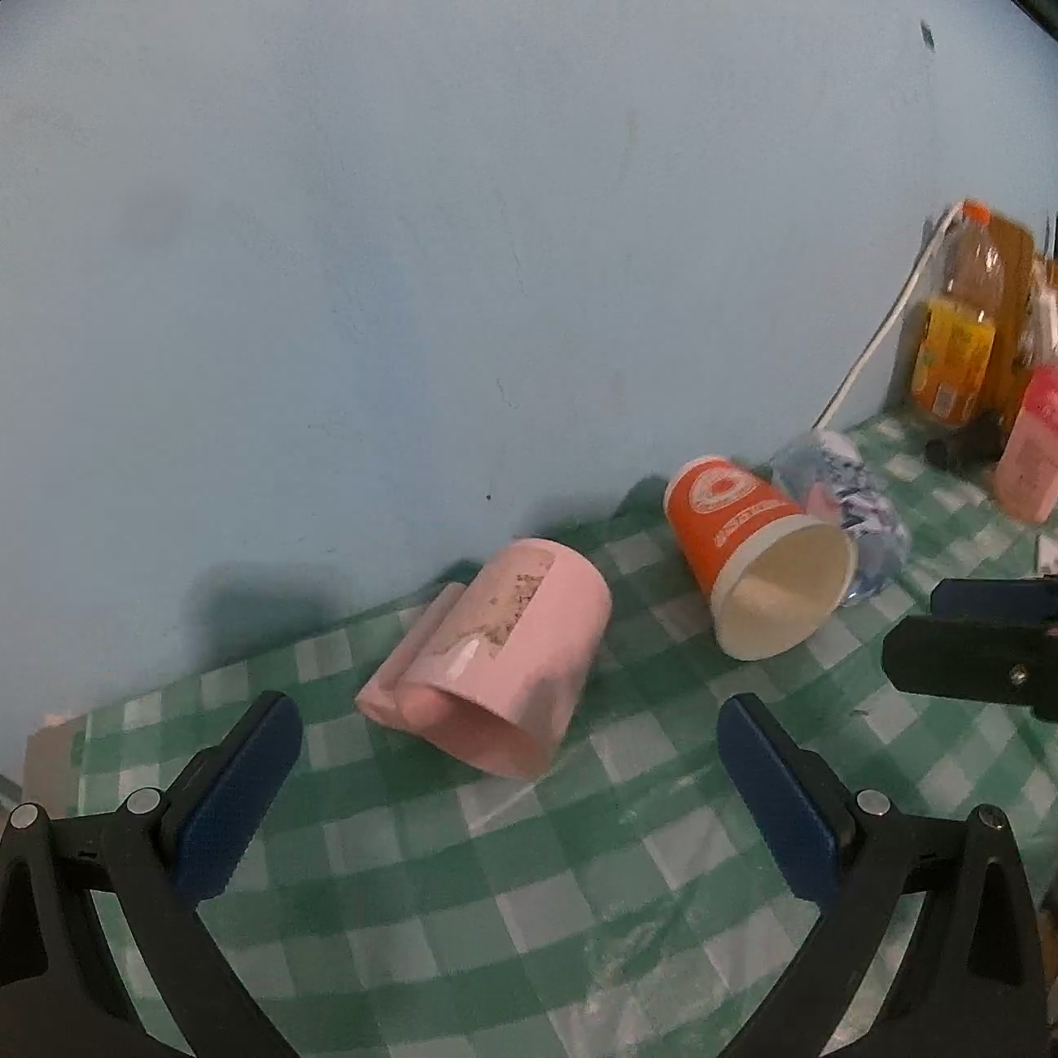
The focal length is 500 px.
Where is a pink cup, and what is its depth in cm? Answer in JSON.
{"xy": [488, 674], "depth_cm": 18.3}
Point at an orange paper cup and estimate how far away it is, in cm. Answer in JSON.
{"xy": [773, 570], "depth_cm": 26.8}
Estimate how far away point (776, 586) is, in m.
0.268
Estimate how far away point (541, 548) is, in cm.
23.4
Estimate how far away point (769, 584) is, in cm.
27.2
